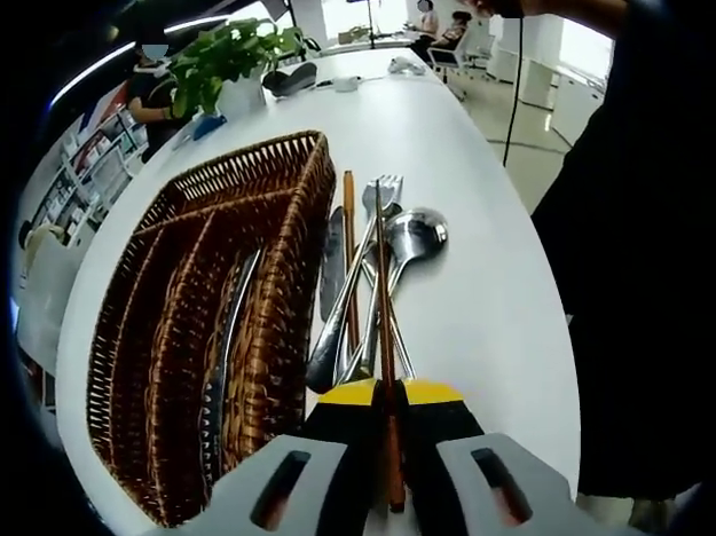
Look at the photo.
Let me know the depth of pixel column 183, row 344. Report lengths in centimeters. No need to be exact. Reply in plain English.
From the lens, pixel column 183, row 344 is about 13 centimetres away.
Estimate the distance that separates pixel column 348, row 184 and pixel column 497, row 354. Report lengths in centimeters. No need to be exact. Reply in plain English.
Pixel column 348, row 184 and pixel column 497, row 354 sit about 19 centimetres from each other.
From this vantage point, how far off is pixel column 465, row 236 in centimeters? No need to be exact. Reply in plain English.
From the lens, pixel column 465, row 236 is about 17 centimetres away.
depth of pixel column 497, row 354
Report lengths in centimeters. No need to be exact. Reply in plain English.
Looking through the camera, pixel column 497, row 354 is about 12 centimetres away.
Give me the depth of pixel column 193, row 194. Report lengths in centimeters. No need to be exact. Reply in plain English.
The depth of pixel column 193, row 194 is 27 centimetres.
How far do you reckon pixel column 496, row 171 is from pixel column 327, row 272 in centimeters? No need to be exact. Reply in plain English.
The distance from pixel column 496, row 171 to pixel column 327, row 272 is 20 centimetres.
Distance from pixel column 465, row 236 to pixel column 193, row 194 in centimeters? No need to be exact. Reply in plain English.
The distance from pixel column 193, row 194 to pixel column 465, row 236 is 34 centimetres.
